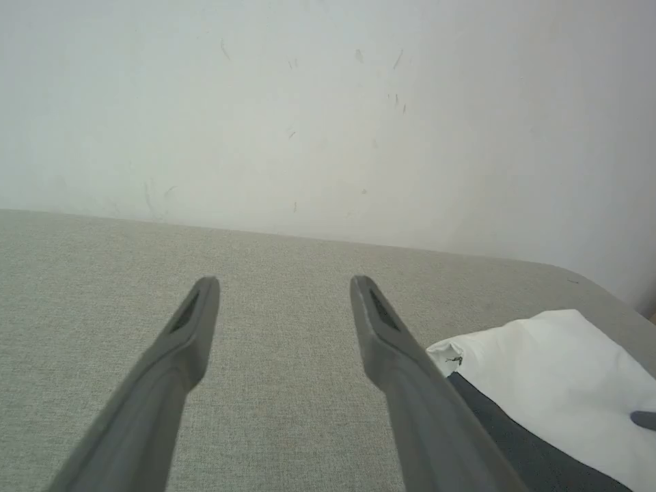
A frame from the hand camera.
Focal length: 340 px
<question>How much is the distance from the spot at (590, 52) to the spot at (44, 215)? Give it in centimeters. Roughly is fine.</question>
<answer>about 89 cm</answer>
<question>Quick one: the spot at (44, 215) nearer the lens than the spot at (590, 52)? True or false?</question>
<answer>true</answer>
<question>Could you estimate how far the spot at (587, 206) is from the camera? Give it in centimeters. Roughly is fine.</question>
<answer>about 76 cm</answer>
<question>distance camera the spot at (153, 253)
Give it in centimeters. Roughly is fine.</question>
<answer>about 37 cm</answer>
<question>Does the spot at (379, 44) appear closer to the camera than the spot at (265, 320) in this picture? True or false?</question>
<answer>false</answer>
